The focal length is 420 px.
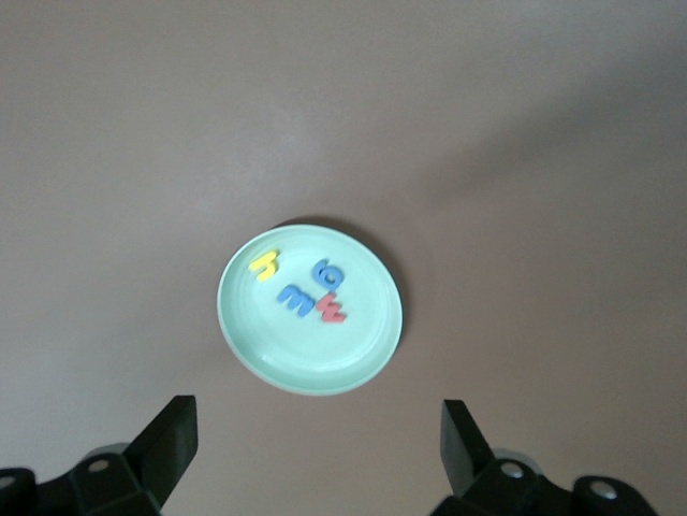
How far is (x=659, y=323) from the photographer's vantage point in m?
0.425

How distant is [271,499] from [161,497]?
0.530m

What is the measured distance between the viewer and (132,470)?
0.110 metres

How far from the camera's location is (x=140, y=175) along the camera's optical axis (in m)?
0.442

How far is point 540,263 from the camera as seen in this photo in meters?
0.420

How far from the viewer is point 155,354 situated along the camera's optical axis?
51.8 centimetres

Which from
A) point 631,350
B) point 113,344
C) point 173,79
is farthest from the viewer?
point 113,344

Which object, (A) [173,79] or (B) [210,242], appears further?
(B) [210,242]

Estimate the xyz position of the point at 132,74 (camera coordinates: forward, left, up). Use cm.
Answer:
(40.7, 21.2, 18.5)

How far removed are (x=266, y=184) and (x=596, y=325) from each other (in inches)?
14.74

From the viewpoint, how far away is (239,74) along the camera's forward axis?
395 mm

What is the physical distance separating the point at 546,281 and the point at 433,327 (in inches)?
4.98

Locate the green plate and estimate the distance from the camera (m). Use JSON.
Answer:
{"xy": [259, 354], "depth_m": 0.482}

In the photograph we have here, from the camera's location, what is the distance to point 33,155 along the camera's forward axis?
0.449 metres

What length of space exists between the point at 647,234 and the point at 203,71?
0.456 m

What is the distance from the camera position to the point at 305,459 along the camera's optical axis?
54.5 cm

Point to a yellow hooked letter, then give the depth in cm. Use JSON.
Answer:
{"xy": [263, 261], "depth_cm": 44.4}

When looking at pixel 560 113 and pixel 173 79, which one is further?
pixel 173 79

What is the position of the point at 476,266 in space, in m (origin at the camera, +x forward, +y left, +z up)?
(0.429, -0.133, -0.003)
